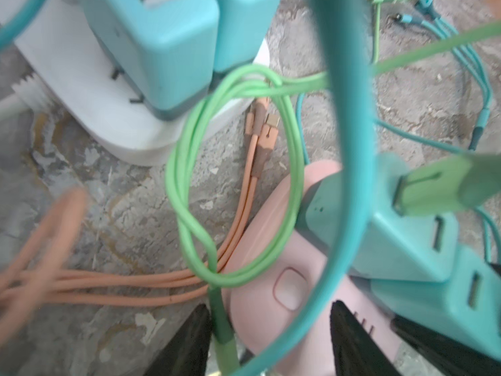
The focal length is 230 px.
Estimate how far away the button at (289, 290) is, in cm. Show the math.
Actual span ≈ 1.5 cm
Endpoints: (280, 303), (302, 276)
Apparent span = √((302 - 280)² + (303 - 276)²) = 35 px
Distance from the camera = focal length × actual span / apparent span = 230 × 1.5 / 35 = 9.9 cm
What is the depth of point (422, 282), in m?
0.081
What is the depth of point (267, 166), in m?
0.146
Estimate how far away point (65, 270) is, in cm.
9.9
